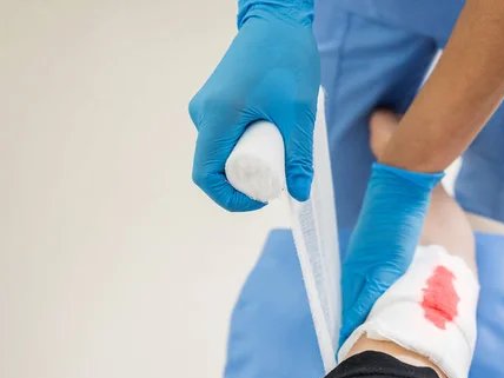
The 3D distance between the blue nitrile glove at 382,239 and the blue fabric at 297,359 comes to seventeen centimetres.
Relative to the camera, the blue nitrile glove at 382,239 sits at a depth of eighty-seven centimetres.
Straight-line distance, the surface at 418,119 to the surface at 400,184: eight centimetres.
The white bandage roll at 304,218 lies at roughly seventy-four centimetres from the camera.
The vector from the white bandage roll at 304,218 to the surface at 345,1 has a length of thirty-one centimetres.
